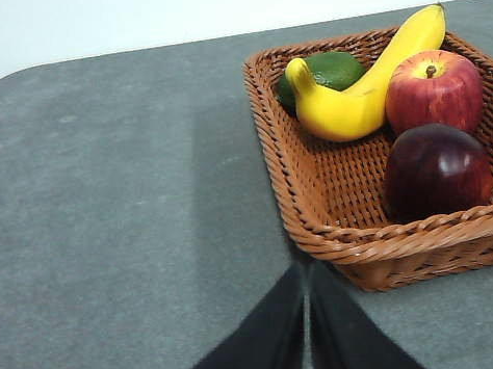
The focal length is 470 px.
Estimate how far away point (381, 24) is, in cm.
69.3
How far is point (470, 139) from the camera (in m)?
0.275
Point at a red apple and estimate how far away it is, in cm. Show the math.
Pixel: (437, 83)
Edge pixels: (387, 92), (481, 91)
Apparent span = sqrt((481 - 387)^2 + (92 - 91)^2) = 94 px
True span: about 6.6 cm
Depth = focal length * true span / apparent span = 470 * 6.6 / 94 = 33.0 cm
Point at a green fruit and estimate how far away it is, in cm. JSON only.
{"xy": [337, 71], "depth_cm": 40.8}
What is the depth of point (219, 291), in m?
0.280
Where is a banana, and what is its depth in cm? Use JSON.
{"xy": [348, 114], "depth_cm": 35.5}
